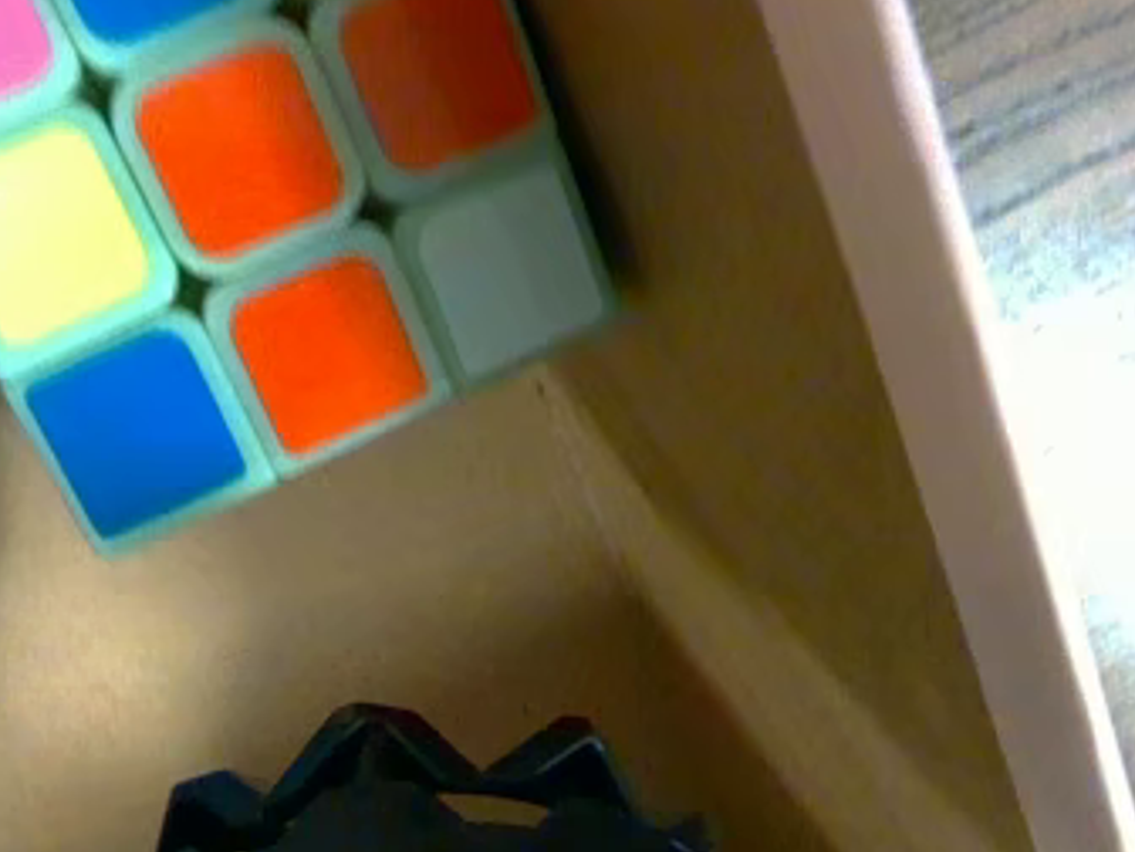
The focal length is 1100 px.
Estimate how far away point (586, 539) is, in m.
0.173
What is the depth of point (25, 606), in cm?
15.8
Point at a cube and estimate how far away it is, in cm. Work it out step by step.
Pixel: (231, 136)
Opposite edges: (196, 50), (282, 252)
Span in pixels = √((282 − 196)² + (252 − 50)²) = 220 px
Real span ≈ 1.8 cm
Distance = focal length × real span / span in pixels = 1100 × 1.8 / 220 = 9.0 cm
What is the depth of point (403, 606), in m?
0.170
